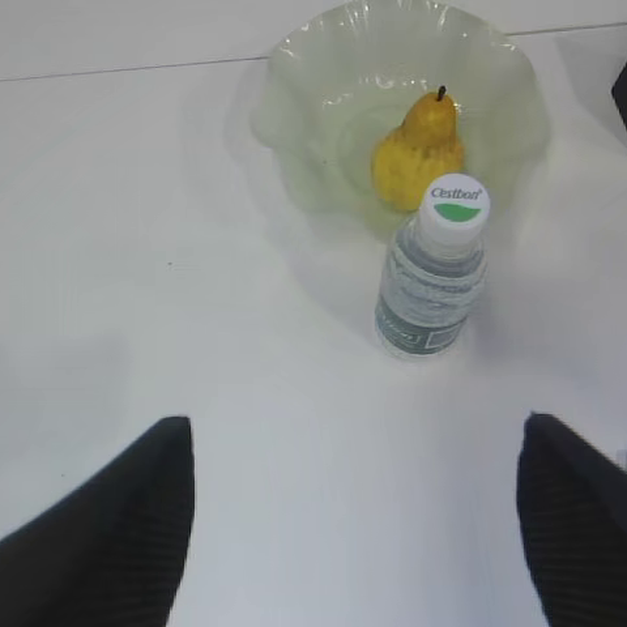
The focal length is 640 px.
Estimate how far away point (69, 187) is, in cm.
50.9
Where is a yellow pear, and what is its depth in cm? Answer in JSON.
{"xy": [419, 150], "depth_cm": 44.4}
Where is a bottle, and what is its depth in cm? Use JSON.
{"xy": [435, 267], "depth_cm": 32.6}
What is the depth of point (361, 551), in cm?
40.3
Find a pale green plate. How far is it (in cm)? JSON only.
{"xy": [348, 75], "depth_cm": 53.2}
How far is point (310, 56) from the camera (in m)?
0.510
